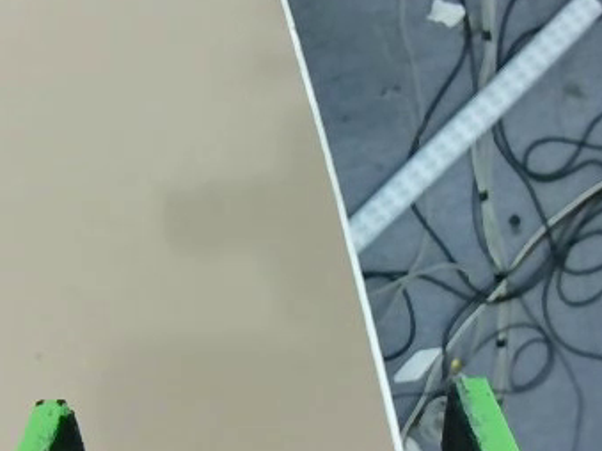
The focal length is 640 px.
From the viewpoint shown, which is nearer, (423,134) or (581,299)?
(423,134)

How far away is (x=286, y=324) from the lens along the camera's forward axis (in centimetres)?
35.9

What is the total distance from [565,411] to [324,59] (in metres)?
1.021

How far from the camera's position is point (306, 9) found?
4.010 feet

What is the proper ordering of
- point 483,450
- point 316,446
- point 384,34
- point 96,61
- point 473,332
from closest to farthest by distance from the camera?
point 483,450 < point 96,61 < point 316,446 < point 384,34 < point 473,332

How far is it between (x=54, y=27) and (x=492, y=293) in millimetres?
1233

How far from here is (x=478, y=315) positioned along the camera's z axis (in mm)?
1390

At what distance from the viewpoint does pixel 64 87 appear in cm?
31.7

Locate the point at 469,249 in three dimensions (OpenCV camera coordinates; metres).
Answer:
(0.363, 0.049, 1.354)

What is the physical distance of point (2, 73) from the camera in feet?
1.021

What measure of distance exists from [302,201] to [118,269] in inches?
4.21

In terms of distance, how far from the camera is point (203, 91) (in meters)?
0.325

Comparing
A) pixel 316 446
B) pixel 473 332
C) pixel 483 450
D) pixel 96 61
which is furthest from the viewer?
pixel 473 332

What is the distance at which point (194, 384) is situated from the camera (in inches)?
14.27

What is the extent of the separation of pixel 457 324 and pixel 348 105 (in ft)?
1.745

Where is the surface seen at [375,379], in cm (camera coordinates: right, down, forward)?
(4.5, 9.0, 37.3)

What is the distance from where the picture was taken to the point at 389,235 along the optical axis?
4.367ft

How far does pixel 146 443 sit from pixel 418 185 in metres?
1.026

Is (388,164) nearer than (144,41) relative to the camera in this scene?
No

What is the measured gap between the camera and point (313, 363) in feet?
1.204

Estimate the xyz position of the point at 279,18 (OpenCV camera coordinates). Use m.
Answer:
(-0.010, -0.106, 0.319)

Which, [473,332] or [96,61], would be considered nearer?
[96,61]

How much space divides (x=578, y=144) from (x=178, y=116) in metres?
1.211
